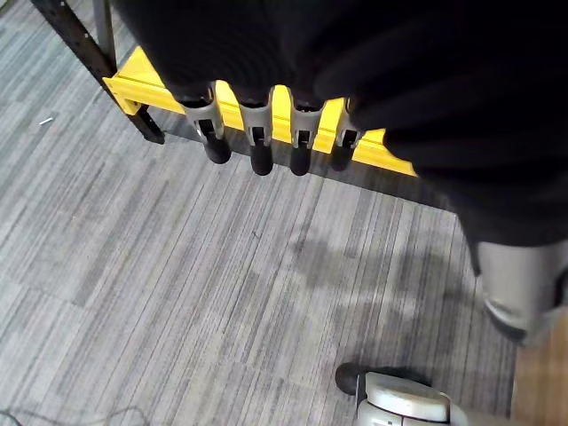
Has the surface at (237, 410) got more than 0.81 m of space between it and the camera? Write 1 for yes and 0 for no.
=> 0
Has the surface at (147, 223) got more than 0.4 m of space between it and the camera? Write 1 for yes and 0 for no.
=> 1
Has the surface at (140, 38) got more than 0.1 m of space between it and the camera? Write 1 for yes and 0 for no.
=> 0
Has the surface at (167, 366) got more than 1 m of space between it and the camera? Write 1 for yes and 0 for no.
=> 0
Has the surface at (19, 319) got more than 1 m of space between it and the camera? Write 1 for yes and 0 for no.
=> 0
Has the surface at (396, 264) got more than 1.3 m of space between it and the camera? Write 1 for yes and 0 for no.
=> 0
